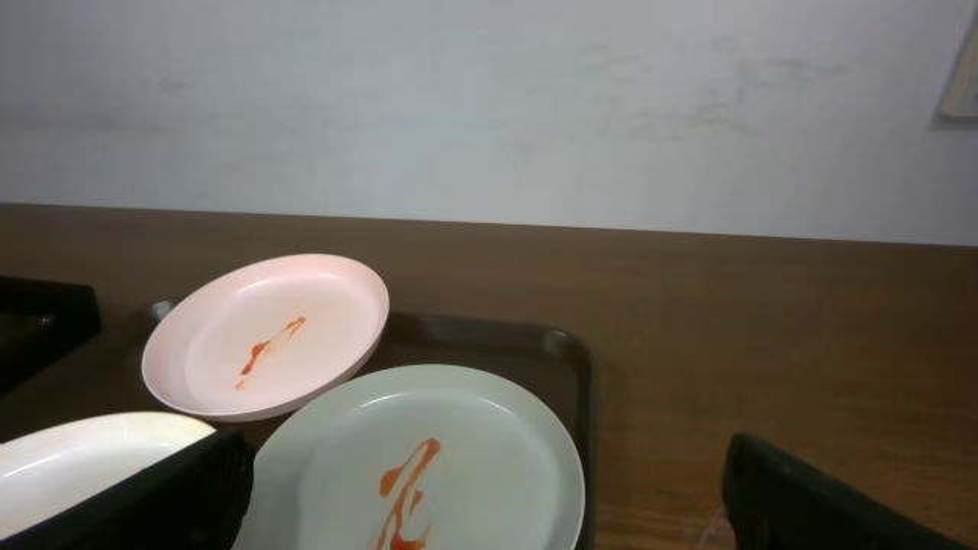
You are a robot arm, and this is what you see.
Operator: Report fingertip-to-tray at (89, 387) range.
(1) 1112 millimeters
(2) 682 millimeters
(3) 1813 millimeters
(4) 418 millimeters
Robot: (4) 418 millimeters
